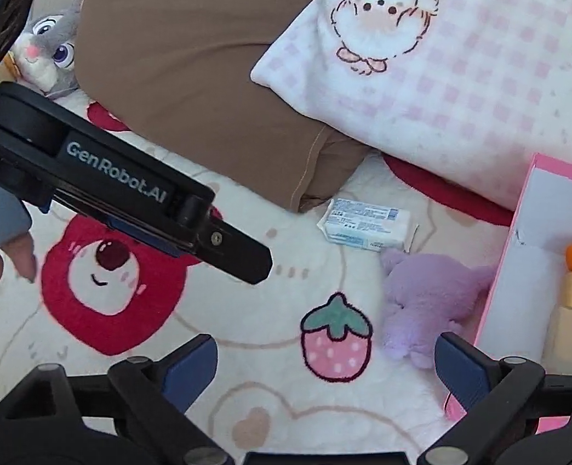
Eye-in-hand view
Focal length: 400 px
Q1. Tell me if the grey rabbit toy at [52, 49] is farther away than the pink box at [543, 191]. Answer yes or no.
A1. yes

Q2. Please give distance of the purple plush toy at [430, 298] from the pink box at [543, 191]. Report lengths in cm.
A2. 14.3 centimeters

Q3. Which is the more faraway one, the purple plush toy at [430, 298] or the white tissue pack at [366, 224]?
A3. the white tissue pack

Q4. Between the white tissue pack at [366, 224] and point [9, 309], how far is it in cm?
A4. 42.3 centimeters

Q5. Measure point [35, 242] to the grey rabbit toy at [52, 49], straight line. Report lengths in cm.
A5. 46.3 centimeters

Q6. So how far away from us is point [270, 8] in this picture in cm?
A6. 44.2 centimeters

